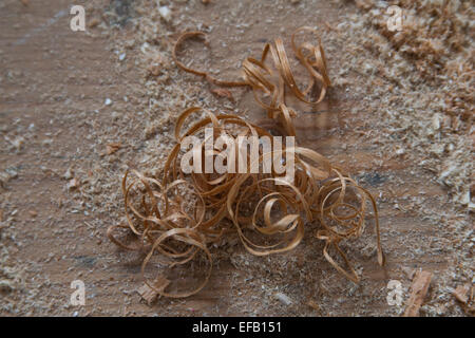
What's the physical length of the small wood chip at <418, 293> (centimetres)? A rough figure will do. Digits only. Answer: 2
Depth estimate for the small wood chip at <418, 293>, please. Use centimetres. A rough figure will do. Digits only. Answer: 30
